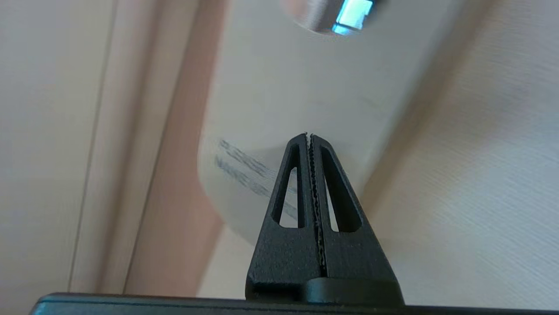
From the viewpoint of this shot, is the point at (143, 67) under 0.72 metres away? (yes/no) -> yes
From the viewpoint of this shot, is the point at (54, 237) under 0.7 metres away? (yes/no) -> yes
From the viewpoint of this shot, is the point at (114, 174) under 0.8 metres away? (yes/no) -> yes
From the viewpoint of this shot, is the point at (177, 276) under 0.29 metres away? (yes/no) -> no
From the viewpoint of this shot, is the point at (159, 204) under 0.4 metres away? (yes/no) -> no
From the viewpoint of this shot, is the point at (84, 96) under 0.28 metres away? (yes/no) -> no
